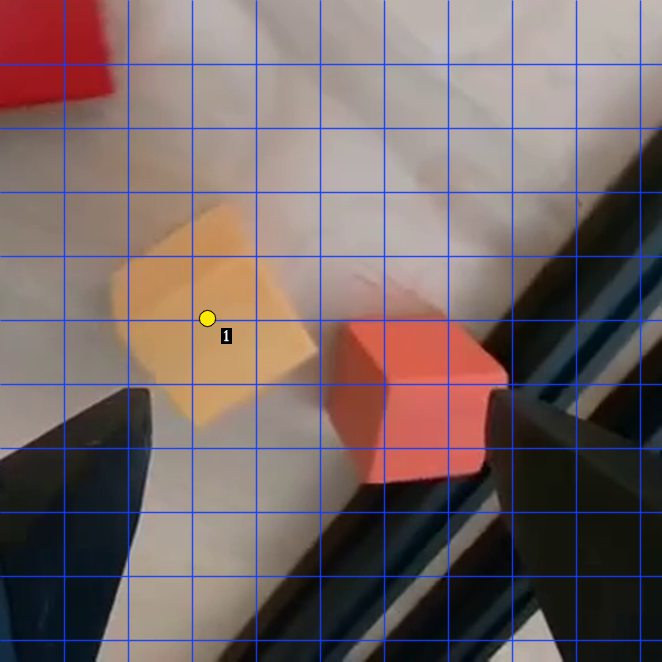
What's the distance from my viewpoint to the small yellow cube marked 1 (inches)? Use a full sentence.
The depth of the small yellow cube marked 1 is 5.0 in.
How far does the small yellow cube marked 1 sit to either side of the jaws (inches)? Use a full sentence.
The sideways correction needed to align the end effector with the small yellow cube marked 1 is 0.8 in left.
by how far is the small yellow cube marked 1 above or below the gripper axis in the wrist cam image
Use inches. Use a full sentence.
On the wrist cam picture, the small yellow cube marked 1 is away from where the fingers aim, vertically, by 0.3 in up.
